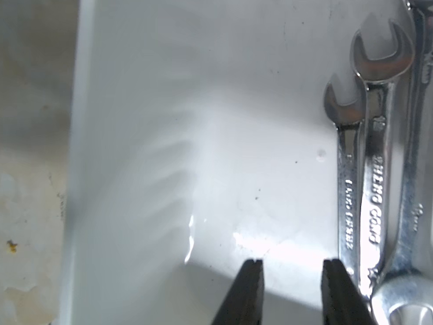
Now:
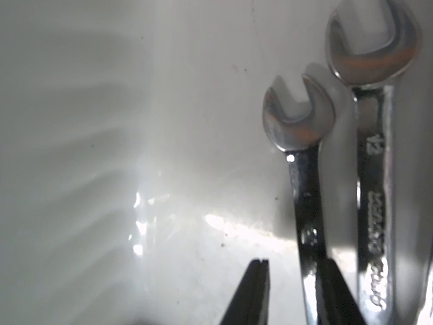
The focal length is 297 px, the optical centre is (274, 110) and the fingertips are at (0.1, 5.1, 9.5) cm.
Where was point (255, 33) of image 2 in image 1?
[286, 48]
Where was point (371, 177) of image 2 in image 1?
[375, 146]
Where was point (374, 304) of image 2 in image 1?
[371, 241]
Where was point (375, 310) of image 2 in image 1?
[372, 244]
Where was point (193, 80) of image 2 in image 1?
[244, 79]
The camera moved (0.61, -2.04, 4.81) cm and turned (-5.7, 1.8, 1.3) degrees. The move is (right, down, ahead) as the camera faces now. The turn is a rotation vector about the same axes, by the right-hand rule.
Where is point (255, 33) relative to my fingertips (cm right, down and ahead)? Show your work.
In image 1: (286, 48)
Lens distortion: small
Without the rotation = (286, 48) rotated by (5.7, -1.8, -1.3) degrees = (275, 16)
Disparity in x = 275 − 255 = 20 px
Pixels from centre = 275 − 274 = 1 px
Depth = (focal length × move right − pixels from centre × move ahead) / disparity = (297 × 0.61 − 1 × 4.81) / 20 = (181.17 − 4.81) / 20 = 176.36 / 20 = 8.8 cm
Right of the camera ≈ -0.6 cm
Down from the camera ≈ -2.1 cm
Offset = (right, down, depth) − fingertips = (-0.6, -2.1, 8.8) − (0.1, 5.1, 9.5) = (-0.7, -7.2, -0.7) cm
Between the fingers? no
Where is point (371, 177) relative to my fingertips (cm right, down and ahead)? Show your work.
In image 1: (375, 146)
Lens distortion: small
Without the rotation = (375, 146) rotated by (5.7, -1.8, -1.3) degrees = (365, 114)
Disparity in y = 114 − 177 = -63 px
Pixels from centre = 114 − 110 = 4 px
Depth = (focal length × move down − pixels from centre × move ahead) / disparity = (297 × (-2.04) − 4 × 4.81) / (-63) = (-605.88 − 19.24) / (-63) = -625.12 / (-63) = 9.9 cm
Right of the camera = (x − centre x) × depth / focal length = (371 − 274) × 9.9 / 297 = 3.2 cm
Down from the camera = (y − centre y) × depth / focal length = (177 − 110) × 9.9 / 297 = 2.2 cm
Offset = (right, down, depth) − fingertips = (3.2, 2.2, 9.9) − (0.1, 5.1, 9.5) = (3.1, -2.9, 0.4) cm
Between the fingers? no
